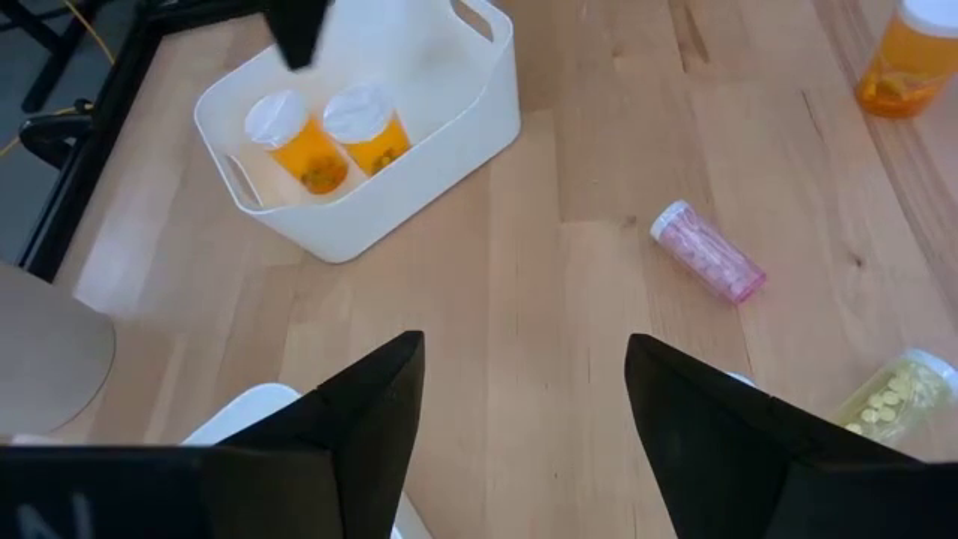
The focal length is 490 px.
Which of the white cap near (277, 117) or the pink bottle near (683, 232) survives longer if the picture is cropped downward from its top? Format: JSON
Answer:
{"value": "the pink bottle"}
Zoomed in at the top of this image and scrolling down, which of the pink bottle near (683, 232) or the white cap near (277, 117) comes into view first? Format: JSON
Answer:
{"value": "the white cap"}
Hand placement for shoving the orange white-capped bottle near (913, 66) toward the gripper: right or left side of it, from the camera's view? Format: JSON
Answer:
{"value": "right"}
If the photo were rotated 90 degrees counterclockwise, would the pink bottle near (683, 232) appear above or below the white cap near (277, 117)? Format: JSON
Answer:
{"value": "above"}
